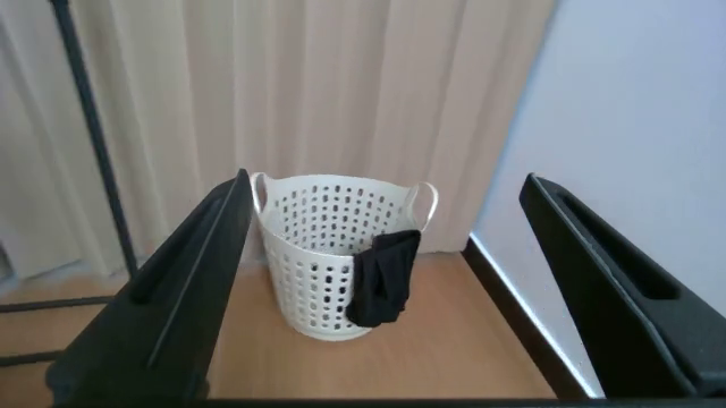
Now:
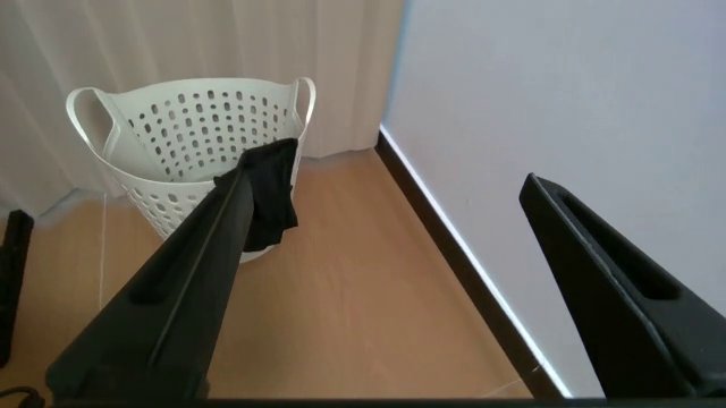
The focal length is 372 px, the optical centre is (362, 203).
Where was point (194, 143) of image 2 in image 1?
[313, 227]
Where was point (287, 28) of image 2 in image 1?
[411, 144]
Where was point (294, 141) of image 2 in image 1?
[417, 232]
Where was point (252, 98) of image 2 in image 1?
[371, 195]
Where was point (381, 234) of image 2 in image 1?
[471, 334]
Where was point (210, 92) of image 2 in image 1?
[337, 186]
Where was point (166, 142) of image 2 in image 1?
[294, 222]
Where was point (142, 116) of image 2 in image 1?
[284, 199]
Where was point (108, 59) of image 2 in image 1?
[272, 153]
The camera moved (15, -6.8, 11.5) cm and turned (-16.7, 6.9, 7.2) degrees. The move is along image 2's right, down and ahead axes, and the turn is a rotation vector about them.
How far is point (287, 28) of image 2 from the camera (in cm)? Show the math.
In image 1: (411, 144)
Lens distortion: small
Corrected for the turn = (411, 144) rotated by (16.7, -6.9, -7.2) degrees = (353, 21)
Parallax in x = 353 - 287 = 66 px
Pixels from centre = 353 - 362 = -9 px
Depth = (focal length · move right - pixels from centre · move ahead) / parallax = (372 · 15 - (-9) · 11.5) / 66 = (5580 - (-103.5)) / 66 = 5683.5 / 66 = 86.1 cm
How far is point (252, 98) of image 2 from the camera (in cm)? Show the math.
In image 1: (371, 195)
Lens distortion: small
Corrected for the turn = (371, 195) rotated by (16.7, -6.9, -7.2) degrees = (317, 84)
Parallax in x = 317 - 252 = 65 px
Pixels from centre = 317 - 362 = -45 px
Depth = (focal length · move right - pixels from centre · move ahead) / parallax = (372 · 15 - (-45) · 11.5) / 65 = (5580 - (-517.5)) / 65 = 6097.5 / 65 = 93.8 cm
